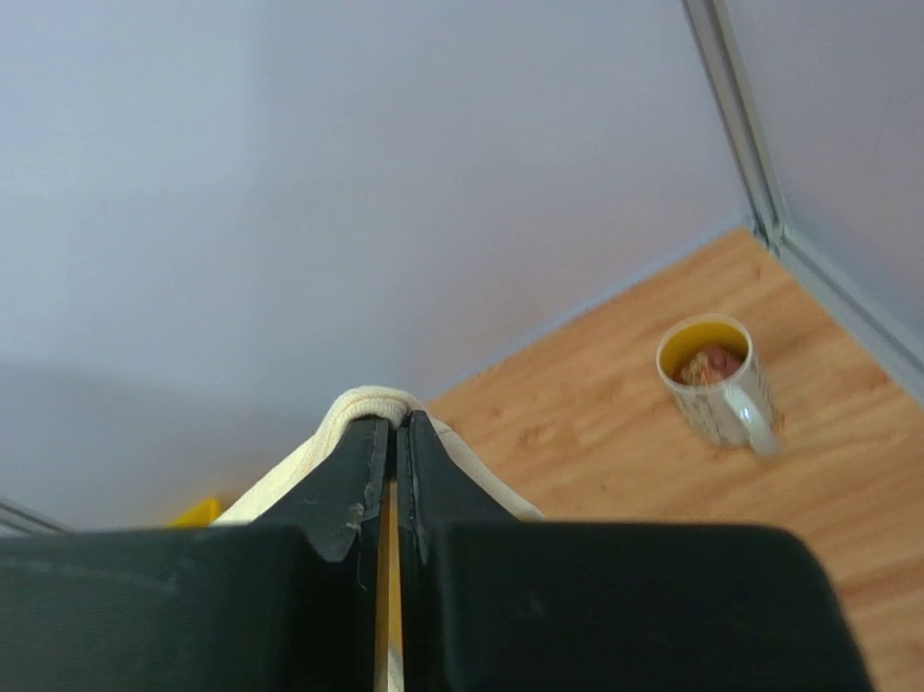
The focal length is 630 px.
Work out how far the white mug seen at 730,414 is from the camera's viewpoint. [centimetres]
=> 59.4 centimetres.
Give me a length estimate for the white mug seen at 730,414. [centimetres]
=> Approximately 14.1 centimetres.
